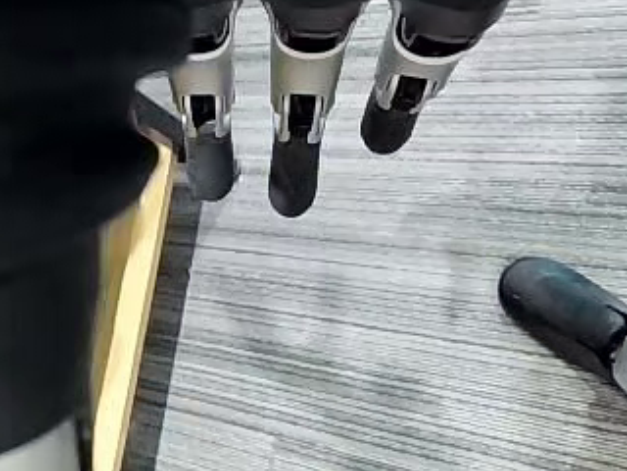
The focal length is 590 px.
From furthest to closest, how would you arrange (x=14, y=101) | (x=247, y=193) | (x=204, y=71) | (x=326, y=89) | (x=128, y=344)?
(x=247, y=193) > (x=128, y=344) > (x=326, y=89) > (x=204, y=71) > (x=14, y=101)

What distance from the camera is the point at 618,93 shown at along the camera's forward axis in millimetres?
568

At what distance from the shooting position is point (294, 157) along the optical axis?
174 mm

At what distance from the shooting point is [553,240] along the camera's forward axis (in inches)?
22.28

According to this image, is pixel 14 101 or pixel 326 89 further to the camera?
pixel 326 89

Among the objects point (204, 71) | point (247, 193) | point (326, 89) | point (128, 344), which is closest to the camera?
point (204, 71)

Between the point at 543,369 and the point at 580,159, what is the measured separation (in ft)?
0.63

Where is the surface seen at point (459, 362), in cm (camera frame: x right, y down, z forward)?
(13.5, 11.8, 57.7)

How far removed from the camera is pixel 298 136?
0.546 ft

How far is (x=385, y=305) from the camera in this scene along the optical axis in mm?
608

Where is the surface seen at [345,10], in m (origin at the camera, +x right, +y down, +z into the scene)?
(0.006, -0.043, 0.113)

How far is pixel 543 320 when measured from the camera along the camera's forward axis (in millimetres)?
540

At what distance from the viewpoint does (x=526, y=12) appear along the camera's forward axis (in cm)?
60.6

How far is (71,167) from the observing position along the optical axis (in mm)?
51

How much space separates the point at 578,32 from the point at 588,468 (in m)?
0.39

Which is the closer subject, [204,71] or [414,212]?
[204,71]

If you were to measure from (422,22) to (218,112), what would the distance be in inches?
2.25

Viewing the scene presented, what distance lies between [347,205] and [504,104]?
18.0 cm

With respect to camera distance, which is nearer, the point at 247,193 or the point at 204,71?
the point at 204,71

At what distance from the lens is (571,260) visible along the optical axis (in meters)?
0.56

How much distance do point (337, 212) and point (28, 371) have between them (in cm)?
58.9

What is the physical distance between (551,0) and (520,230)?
0.742 ft

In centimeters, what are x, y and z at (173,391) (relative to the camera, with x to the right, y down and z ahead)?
(-16.3, 18.0, 67.4)
